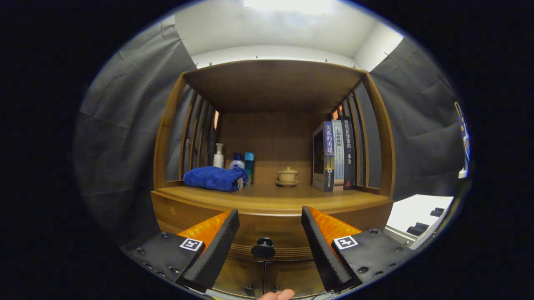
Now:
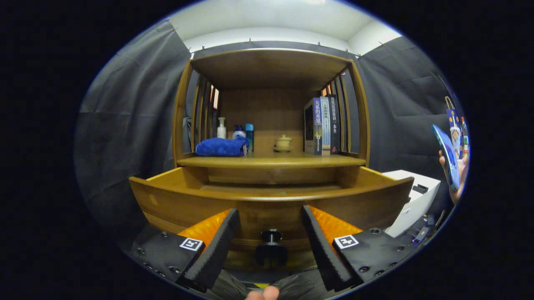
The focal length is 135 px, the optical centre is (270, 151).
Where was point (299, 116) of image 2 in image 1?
[307, 145]
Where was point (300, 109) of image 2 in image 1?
[308, 136]
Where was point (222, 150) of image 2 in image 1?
[212, 183]
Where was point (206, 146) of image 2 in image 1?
[194, 176]
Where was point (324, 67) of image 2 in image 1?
[335, 82]
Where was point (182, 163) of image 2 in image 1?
[161, 193]
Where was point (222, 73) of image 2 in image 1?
[220, 90]
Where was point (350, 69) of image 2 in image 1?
[365, 83]
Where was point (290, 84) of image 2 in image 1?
[297, 107]
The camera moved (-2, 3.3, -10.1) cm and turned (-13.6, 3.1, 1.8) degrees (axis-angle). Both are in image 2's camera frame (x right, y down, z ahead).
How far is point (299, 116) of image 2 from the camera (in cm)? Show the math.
In image 1: (307, 145)
Lens distortion: too large to triangulate
Depth by eye ≈ 74.0 cm
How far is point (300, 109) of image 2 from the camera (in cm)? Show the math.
In image 1: (308, 136)
Lens distortion: too large to triangulate
Depth by eye ≈ 73.5 cm
